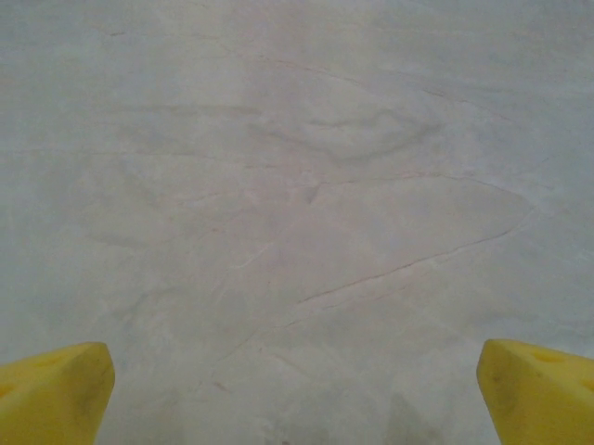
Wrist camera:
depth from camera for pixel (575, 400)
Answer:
Pixel (575, 400) sits about 63 millimeters away.
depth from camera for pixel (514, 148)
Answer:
Pixel (514, 148) sits about 188 millimeters away.
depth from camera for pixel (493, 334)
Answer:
Pixel (493, 334) sits about 135 millimeters away.
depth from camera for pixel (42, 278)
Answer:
Pixel (42, 278) sits about 143 millimeters away.
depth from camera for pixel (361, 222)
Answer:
Pixel (361, 222) sits about 161 millimeters away.
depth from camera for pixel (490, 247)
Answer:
Pixel (490, 247) sits about 155 millimeters away.
